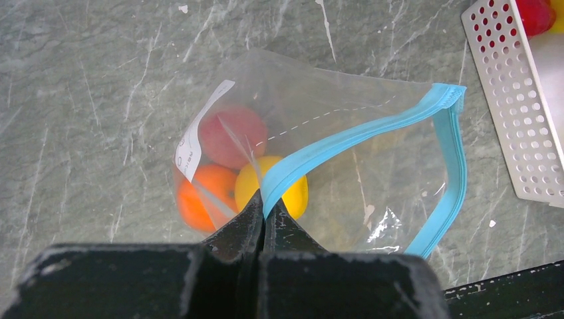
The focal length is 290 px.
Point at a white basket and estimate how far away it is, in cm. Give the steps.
Position in the image: (527, 133)
Opposite edges: (491, 113), (545, 96)
Span in pixels = √((545 - 491)² + (113 - 96)²) = 57 px
Physical span ≈ 7.2 cm
Depth = focal length × physical span / span in pixels = 290 × 7.2 / 57 = 36.6 cm
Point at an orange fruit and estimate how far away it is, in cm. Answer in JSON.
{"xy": [214, 176], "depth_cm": 33.7}
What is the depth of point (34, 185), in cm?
34.6
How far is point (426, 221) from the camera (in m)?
0.37
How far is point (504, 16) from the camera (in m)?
0.33
